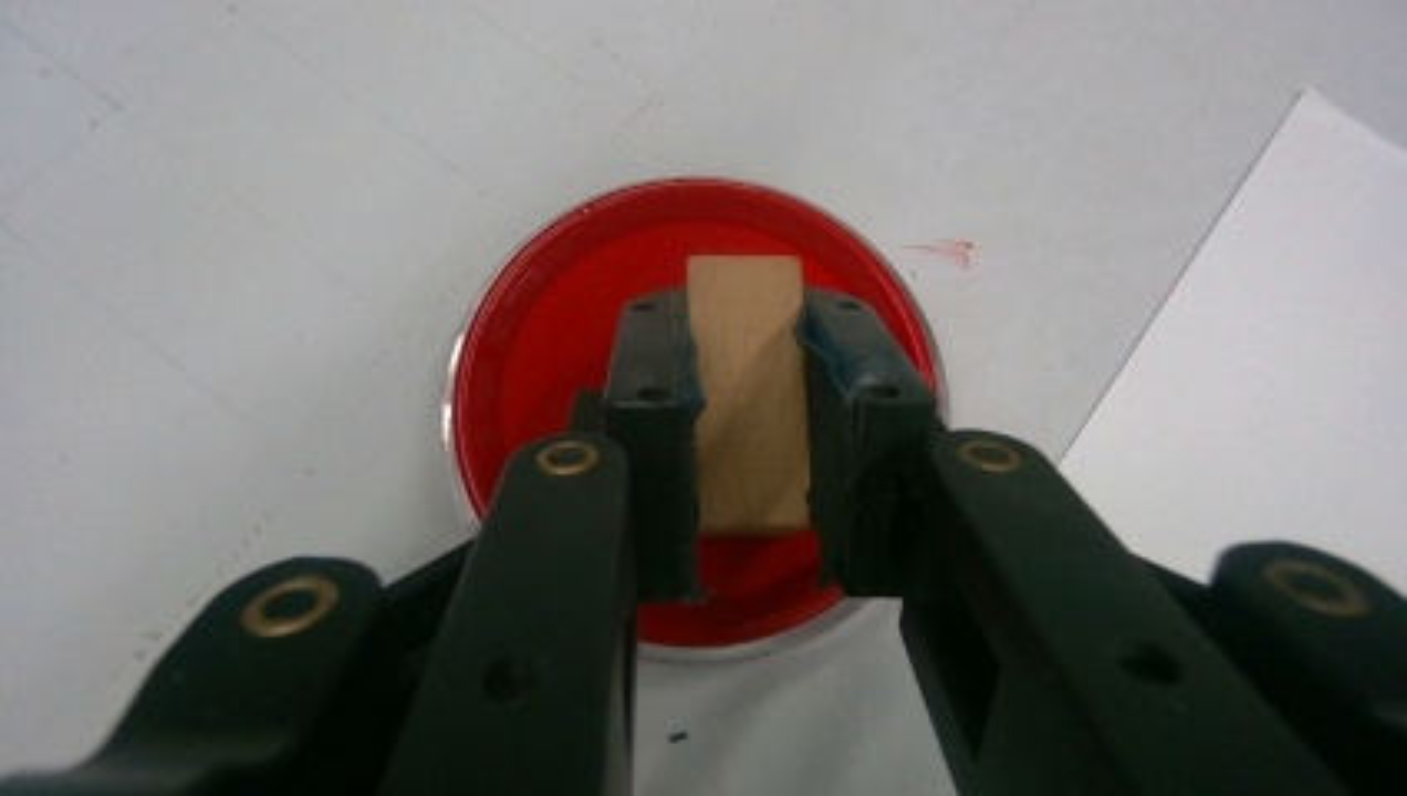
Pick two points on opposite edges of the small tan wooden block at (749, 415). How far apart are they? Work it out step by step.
Real size ≈ 3.4 cm
Edge pixels: (743, 258), (754, 533)
Size in the image = √((754 − 743)² + (533 − 258)²) = 275 px
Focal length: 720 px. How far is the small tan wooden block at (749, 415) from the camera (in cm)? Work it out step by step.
Distance = focal length × real size / size in the image = 720 × 3.4 / 275 = 8.9 cm
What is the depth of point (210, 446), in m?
0.123
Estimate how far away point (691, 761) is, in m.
0.112
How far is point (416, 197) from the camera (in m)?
0.137
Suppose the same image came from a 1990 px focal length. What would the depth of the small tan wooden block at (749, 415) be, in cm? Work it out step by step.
Distance = focal length × real size / size in the image = 1990 × 3.4 / 275 = 24.6 cm
